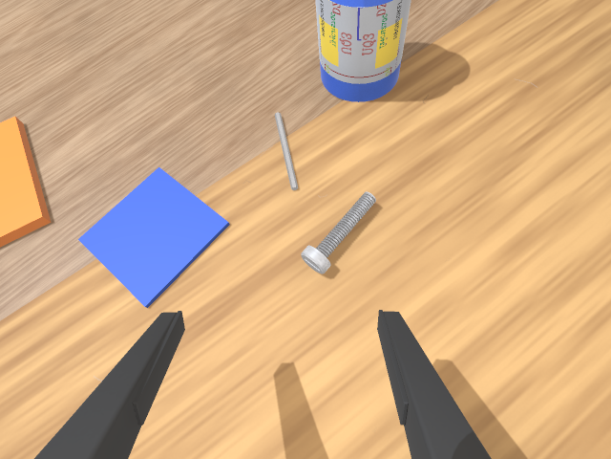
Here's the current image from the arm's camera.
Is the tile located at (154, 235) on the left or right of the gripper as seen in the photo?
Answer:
left
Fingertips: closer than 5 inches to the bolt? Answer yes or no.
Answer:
yes
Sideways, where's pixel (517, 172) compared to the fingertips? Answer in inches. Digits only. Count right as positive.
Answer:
4.9
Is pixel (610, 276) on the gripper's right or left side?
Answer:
right
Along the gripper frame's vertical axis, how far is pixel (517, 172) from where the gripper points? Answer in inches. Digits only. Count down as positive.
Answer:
-0.8
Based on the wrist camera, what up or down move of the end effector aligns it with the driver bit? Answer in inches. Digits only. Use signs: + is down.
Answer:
-1.0
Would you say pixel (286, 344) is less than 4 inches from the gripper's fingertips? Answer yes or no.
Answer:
yes
